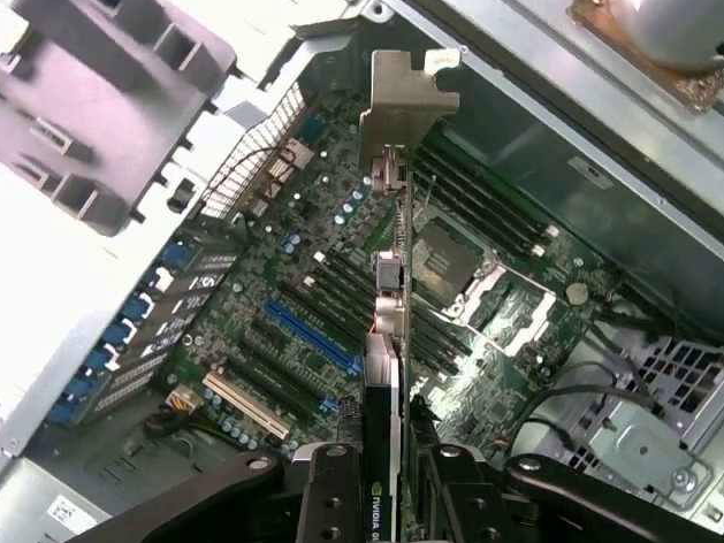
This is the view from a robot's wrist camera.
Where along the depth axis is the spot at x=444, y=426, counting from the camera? 39.6 cm.
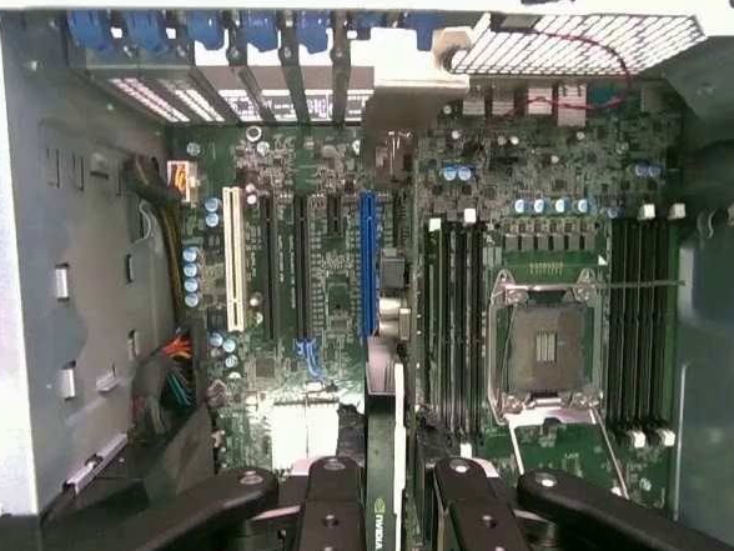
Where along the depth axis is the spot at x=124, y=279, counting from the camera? 23.9 cm.
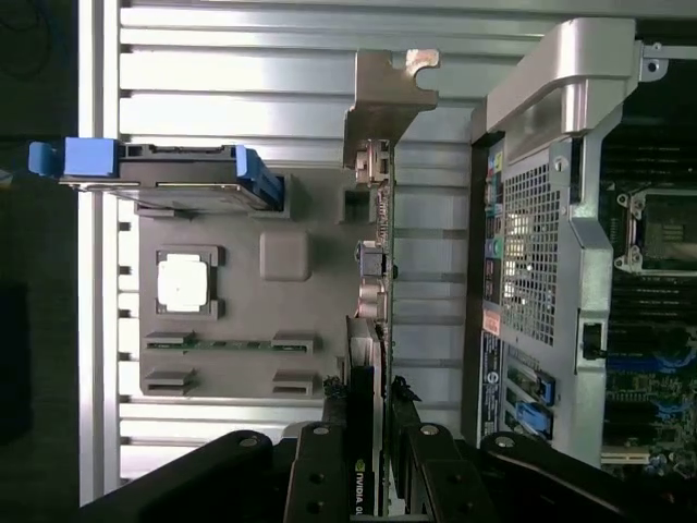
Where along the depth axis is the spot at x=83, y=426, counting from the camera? 39.6 cm.
